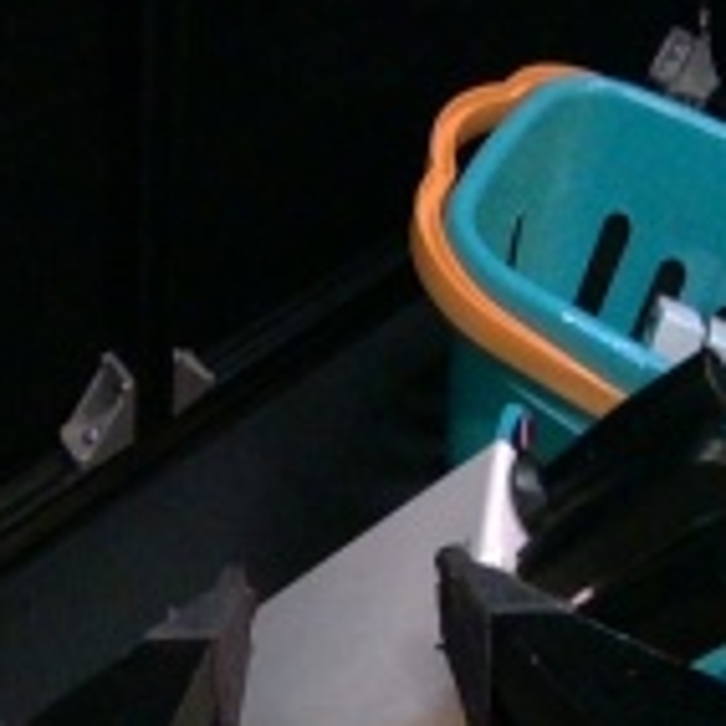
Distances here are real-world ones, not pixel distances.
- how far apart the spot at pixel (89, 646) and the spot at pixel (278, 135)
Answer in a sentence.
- The real-world distance between the spot at pixel (89, 646) and the spot at pixel (278, 135) is approximately 0.163m.
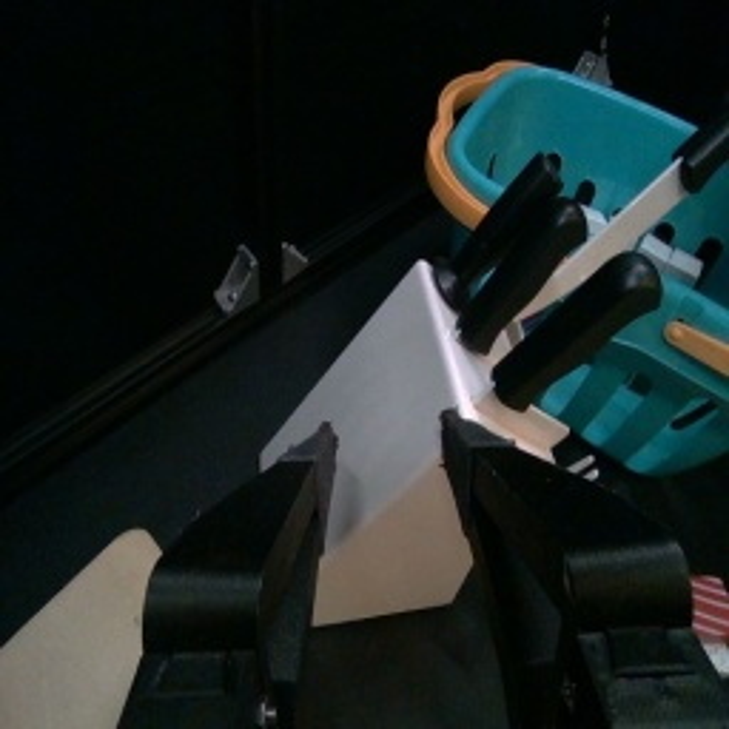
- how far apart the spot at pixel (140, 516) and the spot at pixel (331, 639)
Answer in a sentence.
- The real-world distance between the spot at pixel (140, 516) and the spot at pixel (331, 639) is approximately 0.110m.
